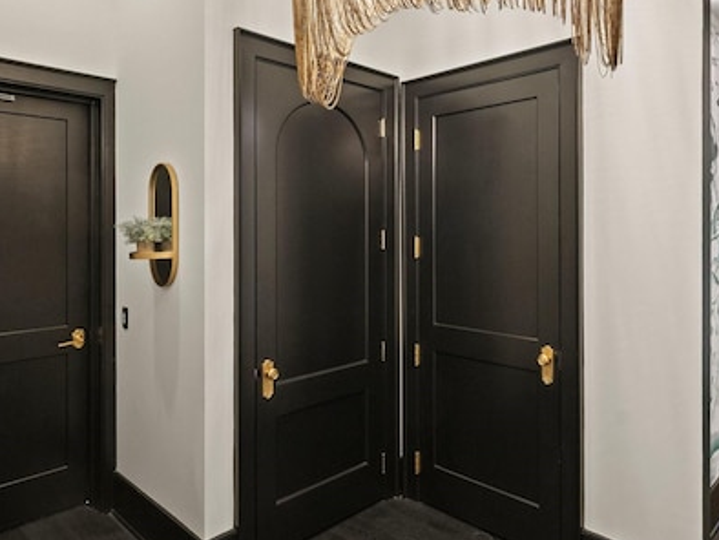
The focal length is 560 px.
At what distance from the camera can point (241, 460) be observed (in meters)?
2.46

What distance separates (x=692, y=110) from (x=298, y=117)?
1637 mm

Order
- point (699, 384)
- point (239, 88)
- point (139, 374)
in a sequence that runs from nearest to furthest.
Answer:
point (699, 384) < point (239, 88) < point (139, 374)

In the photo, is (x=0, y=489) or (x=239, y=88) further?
(x=0, y=489)

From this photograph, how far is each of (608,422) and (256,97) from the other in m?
2.00

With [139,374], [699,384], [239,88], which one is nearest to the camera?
[699,384]

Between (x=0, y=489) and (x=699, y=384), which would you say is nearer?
(x=699, y=384)

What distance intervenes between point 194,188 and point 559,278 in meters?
1.59

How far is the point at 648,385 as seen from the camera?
2.09 metres

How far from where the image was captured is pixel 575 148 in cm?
223

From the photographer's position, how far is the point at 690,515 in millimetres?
2010

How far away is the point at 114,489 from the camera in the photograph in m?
3.06

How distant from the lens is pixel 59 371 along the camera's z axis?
3.05 m

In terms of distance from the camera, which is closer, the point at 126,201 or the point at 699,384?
the point at 699,384

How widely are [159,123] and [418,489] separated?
2279 millimetres

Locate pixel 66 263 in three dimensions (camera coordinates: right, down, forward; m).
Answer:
(-1.49, -0.05, 3.01)

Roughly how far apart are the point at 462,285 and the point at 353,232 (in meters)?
0.61

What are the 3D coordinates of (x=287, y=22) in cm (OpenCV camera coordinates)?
(-32, -113, 247)

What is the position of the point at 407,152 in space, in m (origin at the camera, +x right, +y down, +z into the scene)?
(0.27, -0.64, 2.96)

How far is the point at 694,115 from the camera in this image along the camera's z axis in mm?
1888

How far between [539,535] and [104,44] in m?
3.21

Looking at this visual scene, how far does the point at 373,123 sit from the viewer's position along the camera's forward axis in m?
2.85

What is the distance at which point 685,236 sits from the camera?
195 cm
